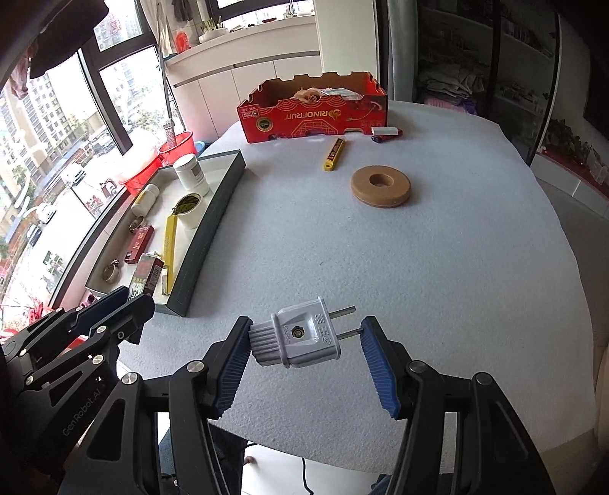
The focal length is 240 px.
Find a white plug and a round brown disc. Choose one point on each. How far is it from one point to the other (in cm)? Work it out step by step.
White plug: at (299, 336), depth: about 10.7 cm
Round brown disc: at (381, 186), depth: about 30.8 cm
Gap in the image plane: about 17.7 cm
Depth gap = 30.8 - 10.7 = 20.1 cm
Straight-line distance = sqrt(gap in the image plane^2 + depth gap^2) = sqrt(17.7^2 + 20.1^2) = 26.8 cm
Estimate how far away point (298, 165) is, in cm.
36.9
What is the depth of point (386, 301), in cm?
21.9
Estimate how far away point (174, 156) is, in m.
1.300
